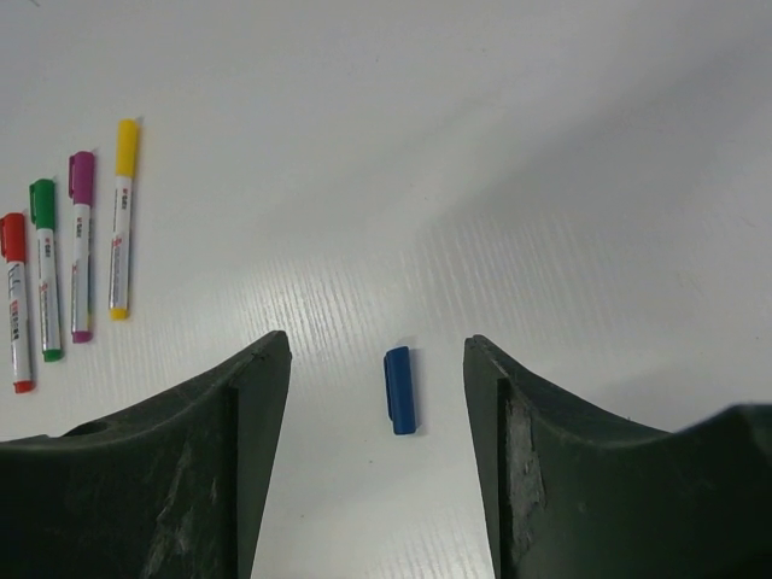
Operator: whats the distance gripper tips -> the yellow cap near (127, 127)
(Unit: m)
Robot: Around 0.290m, I'd say.
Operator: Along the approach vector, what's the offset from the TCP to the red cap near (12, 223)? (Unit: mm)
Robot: It's 185mm.
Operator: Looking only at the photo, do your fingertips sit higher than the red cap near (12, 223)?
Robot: No.
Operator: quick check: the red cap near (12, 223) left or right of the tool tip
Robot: Should be left.
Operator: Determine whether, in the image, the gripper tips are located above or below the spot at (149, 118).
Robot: The gripper tips appear below the spot at (149, 118) in the image.
